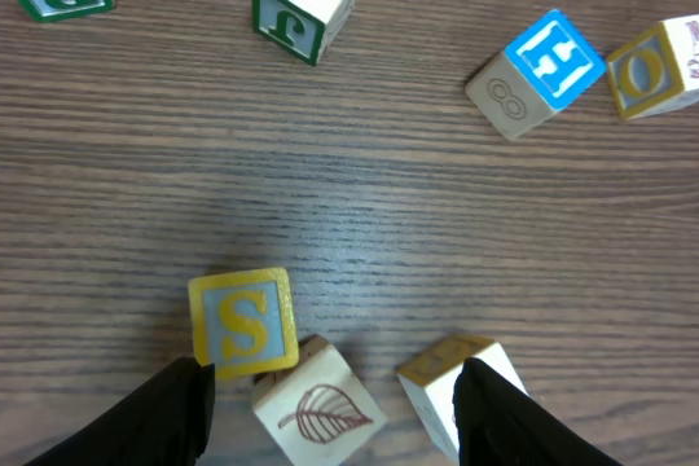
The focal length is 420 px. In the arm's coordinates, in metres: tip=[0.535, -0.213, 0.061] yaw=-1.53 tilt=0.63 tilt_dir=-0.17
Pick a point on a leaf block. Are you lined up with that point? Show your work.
Leaf block: pixel (317, 413)
Spot straight below the gripper: (302, 364)
Gap right in the image ≈ 0.004 m
Gap up in the image ≈ -0.014 m
Image right, in the arm's axes = (cos(yaw), sin(yaw)) = (cos(-1.53), sin(-1.53)) = (0.041, -0.999)
Image up, in the arm's axes = (-sin(yaw), cos(yaw)) = (0.999, 0.041)
Move = gap right · image right + gap up · image up = 0.004 · (0.041, -0.999) + (-0.014) · (0.999, 0.041) = (-0.014, -0.005) m
New position = tip + move = (0.535, -0.213) + (-0.014, -0.005) = (0.521, -0.218) m
Length of the move = √((-0.014)² + (-0.005)²) = 0.015 m
Lined up (within 0.02 m)? 0.015 < 0.02, so yes
